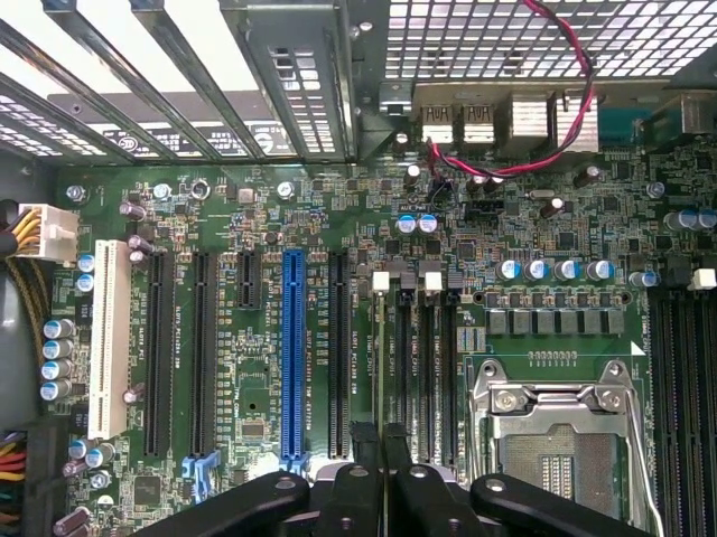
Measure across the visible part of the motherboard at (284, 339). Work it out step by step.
Actual size ≈ 26.5 cm
Edges: (72, 342), (650, 334)
Apparent size = √((650 - 72)² + (342 - 334)²) = 578 px
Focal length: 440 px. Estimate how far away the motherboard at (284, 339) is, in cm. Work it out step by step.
Distance from the camera = focal length · actual size / apparent size = 440 · 26.5 / 578 = 20.2 cm
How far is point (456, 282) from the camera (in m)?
0.183
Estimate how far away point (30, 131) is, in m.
0.170
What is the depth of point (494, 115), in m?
0.193
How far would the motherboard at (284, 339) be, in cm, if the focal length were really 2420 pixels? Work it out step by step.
Distance from the camera = focal length · actual size / apparent size = 2420 · 26.5 / 578 = 111.0 cm
